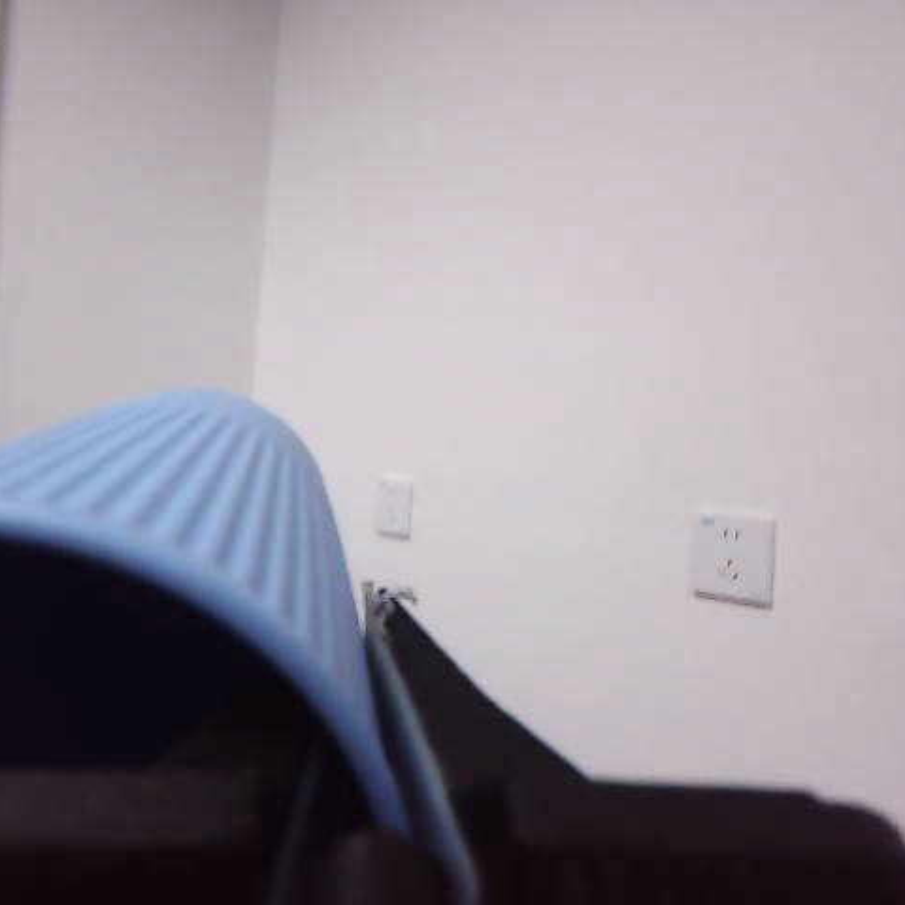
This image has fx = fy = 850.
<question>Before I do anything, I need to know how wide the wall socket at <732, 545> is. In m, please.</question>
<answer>0.086 m</answer>
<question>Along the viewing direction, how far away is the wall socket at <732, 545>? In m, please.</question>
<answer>0.931 m</answer>
